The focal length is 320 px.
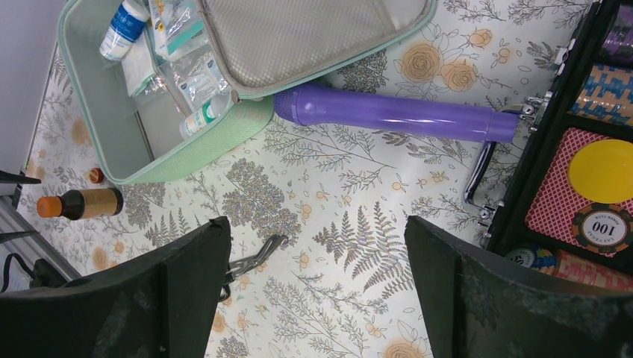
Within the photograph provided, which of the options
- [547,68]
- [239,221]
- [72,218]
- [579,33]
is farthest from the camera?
[72,218]

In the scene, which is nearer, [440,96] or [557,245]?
[557,245]

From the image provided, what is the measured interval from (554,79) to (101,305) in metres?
0.326

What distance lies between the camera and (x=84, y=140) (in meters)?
0.544

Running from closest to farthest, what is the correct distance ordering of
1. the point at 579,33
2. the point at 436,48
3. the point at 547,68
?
the point at 579,33 → the point at 547,68 → the point at 436,48

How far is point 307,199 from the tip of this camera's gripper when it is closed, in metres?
0.233

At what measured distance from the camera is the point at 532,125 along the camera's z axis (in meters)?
0.262

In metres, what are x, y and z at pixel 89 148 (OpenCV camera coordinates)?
(-0.390, -0.058, 0.541)

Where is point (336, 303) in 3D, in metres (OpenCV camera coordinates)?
(0.019, 0.140, 0.372)

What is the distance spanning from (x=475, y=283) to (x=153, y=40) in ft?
1.610

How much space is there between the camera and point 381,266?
0.349 m

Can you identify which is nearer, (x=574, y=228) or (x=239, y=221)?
(x=574, y=228)

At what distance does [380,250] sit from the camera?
0.350 meters

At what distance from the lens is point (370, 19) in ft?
1.010

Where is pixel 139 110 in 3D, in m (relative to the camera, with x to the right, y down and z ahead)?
(-0.267, -0.108, 0.474)

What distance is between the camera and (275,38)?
1.012 feet

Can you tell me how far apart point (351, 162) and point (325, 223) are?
0.076 m

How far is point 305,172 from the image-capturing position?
15.01 inches

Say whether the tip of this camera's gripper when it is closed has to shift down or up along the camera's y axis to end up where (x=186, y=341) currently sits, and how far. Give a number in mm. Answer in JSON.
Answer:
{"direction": "down", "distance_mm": 31}

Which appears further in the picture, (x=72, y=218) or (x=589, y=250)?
(x=72, y=218)

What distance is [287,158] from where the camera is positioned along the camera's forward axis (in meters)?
0.391

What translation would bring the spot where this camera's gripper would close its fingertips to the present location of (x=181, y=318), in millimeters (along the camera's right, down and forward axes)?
(-41, 23, -53)

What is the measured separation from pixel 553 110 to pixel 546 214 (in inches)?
3.36

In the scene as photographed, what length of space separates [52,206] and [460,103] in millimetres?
518

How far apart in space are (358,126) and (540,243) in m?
0.193

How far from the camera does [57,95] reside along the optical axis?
571 millimetres

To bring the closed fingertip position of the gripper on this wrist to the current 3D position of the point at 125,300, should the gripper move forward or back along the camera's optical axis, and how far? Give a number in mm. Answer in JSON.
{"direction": "back", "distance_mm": 80}
